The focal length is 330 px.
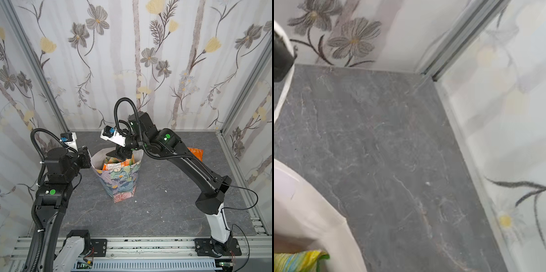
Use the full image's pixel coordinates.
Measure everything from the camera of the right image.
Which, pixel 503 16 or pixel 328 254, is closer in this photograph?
pixel 328 254

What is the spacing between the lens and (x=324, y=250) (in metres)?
0.27

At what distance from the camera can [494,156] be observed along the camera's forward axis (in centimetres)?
69.4

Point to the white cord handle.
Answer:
[275, 107]

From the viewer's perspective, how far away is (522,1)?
645 mm

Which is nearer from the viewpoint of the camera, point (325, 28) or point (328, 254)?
point (328, 254)

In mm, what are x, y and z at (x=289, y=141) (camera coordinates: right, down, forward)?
(-189, 10, 511)

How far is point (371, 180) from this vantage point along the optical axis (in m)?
0.56

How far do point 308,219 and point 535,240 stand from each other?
0.46m

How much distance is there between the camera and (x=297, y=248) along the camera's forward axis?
0.30m

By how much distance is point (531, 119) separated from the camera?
25.22 inches

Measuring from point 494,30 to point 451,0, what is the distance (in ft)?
0.31

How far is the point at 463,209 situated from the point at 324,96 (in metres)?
0.29

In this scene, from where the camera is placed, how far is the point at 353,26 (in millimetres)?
627

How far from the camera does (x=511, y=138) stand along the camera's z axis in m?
0.67

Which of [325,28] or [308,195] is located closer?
[308,195]

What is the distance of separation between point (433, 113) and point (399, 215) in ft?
0.75

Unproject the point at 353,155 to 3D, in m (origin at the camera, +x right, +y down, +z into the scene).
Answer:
(-0.094, 0.031, 0.564)
